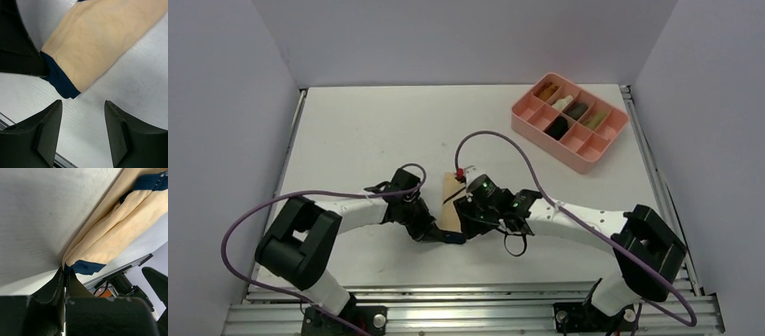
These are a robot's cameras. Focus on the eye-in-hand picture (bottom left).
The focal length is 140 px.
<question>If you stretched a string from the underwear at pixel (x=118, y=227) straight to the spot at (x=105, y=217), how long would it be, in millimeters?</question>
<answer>15</answer>
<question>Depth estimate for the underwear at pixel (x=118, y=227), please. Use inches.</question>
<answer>5</answer>
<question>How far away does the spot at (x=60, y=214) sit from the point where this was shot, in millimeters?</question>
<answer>84</answer>
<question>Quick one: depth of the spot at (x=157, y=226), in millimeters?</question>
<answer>268</answer>
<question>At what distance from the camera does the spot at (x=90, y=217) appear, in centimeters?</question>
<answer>11</answer>
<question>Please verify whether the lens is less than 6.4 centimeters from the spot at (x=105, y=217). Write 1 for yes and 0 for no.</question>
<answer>0</answer>
